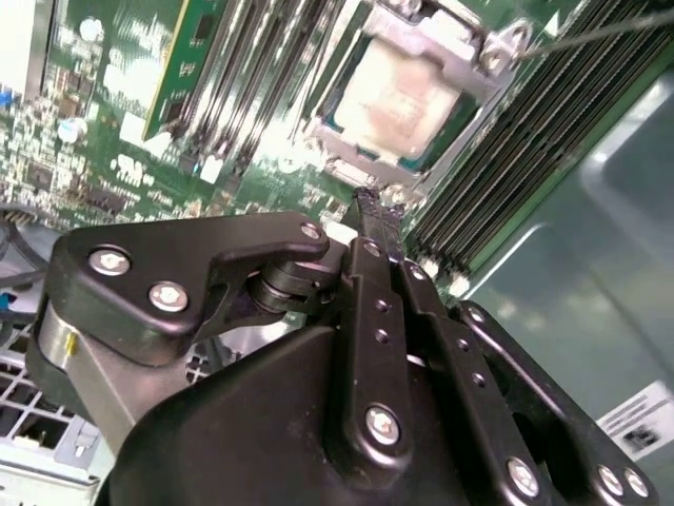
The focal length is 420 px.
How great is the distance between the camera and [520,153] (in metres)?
0.192

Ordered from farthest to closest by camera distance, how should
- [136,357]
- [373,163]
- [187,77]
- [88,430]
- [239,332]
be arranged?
[239,332] → [88,430] → [373,163] → [187,77] → [136,357]

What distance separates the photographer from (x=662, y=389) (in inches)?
5.01

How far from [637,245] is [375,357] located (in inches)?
5.28

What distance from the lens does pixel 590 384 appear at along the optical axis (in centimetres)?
14.8

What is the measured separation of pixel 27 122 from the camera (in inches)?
7.32

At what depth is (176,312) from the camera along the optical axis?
6.8 centimetres

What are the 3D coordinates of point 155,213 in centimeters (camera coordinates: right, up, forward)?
(-9.2, 1.9, 21.3)

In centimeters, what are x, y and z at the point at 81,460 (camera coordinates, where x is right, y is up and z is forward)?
(-12.5, -10.3, 20.4)

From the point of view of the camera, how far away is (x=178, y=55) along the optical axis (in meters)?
0.145

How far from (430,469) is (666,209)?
14.4 cm

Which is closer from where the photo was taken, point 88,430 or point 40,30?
point 40,30

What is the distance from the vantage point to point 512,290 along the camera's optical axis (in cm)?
20.4

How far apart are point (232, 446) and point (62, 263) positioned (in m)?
0.040

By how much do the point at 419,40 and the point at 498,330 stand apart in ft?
0.354

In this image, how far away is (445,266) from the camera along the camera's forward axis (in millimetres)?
215

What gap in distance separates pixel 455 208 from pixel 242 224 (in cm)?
13.5

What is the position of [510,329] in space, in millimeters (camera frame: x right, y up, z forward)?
(82, -37, 195)

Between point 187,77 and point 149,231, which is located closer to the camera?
point 149,231

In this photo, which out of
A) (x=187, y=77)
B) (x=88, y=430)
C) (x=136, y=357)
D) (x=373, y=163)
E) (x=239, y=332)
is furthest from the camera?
(x=239, y=332)

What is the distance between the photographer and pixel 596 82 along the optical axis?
6.82 inches

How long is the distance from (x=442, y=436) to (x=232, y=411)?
39 millimetres

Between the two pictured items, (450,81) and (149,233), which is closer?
(149,233)
